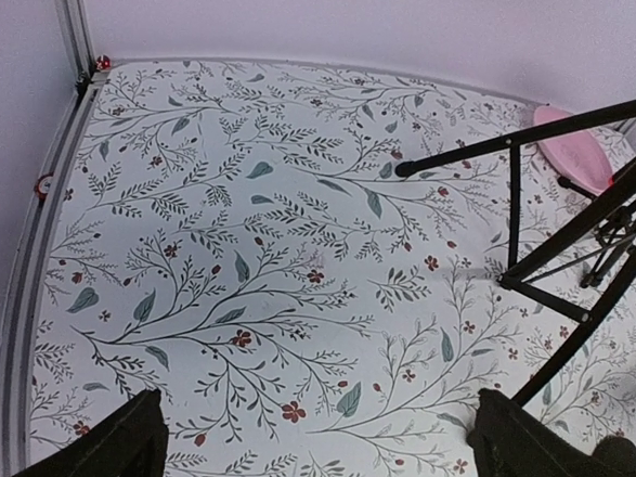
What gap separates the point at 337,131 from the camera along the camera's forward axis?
44.9cm

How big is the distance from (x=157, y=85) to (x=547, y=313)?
1.888 ft

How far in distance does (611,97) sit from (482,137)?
1.573 ft

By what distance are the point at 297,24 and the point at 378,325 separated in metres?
0.42

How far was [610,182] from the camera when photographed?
1.676 feet

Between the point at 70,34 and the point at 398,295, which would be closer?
the point at 398,295

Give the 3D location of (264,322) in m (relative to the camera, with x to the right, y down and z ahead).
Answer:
(-0.046, 0.074, 0.316)

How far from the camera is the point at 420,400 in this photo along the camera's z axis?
1.002ft

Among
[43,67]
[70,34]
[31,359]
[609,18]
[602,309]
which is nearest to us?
[602,309]

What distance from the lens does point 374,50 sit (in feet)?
1.72

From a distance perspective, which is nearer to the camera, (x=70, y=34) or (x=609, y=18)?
(x=70, y=34)

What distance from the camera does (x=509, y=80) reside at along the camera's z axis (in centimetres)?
59.4

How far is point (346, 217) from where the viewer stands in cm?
38.7

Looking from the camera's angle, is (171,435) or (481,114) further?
(481,114)

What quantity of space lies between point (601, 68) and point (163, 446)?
2.943 ft

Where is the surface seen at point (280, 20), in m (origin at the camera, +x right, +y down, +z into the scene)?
(-0.054, -0.311, 0.462)

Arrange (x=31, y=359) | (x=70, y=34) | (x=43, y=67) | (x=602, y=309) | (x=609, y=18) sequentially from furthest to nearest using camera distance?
1. (x=609, y=18)
2. (x=70, y=34)
3. (x=43, y=67)
4. (x=31, y=359)
5. (x=602, y=309)

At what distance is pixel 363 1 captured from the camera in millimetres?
446

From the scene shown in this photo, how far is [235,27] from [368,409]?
0.51 m

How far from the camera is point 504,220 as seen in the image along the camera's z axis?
0.43 meters

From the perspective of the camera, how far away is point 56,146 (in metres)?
0.40

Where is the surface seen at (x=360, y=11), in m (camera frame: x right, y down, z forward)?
(0.061, -0.327, 0.462)

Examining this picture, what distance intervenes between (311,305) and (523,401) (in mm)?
205
